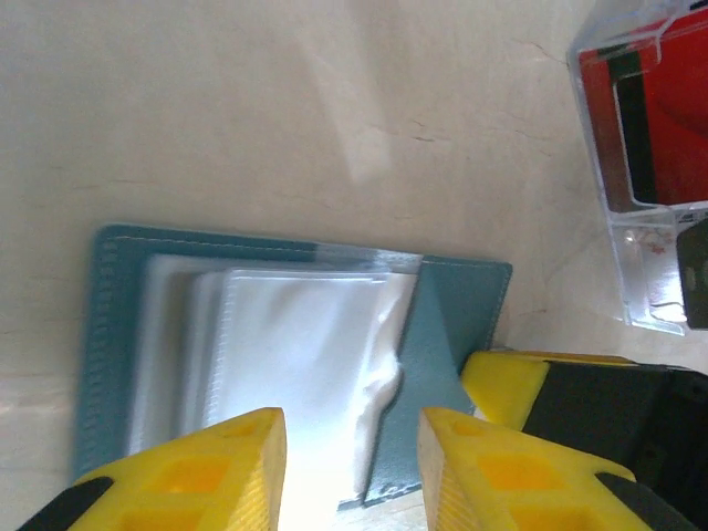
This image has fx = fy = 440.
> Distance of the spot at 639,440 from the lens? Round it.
~14 centimetres
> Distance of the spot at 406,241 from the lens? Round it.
~16 centimetres
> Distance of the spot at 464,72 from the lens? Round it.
~15 centimetres
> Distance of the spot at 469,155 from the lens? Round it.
~16 centimetres
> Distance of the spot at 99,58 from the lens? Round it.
~9 centimetres
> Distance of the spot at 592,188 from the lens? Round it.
~22 centimetres
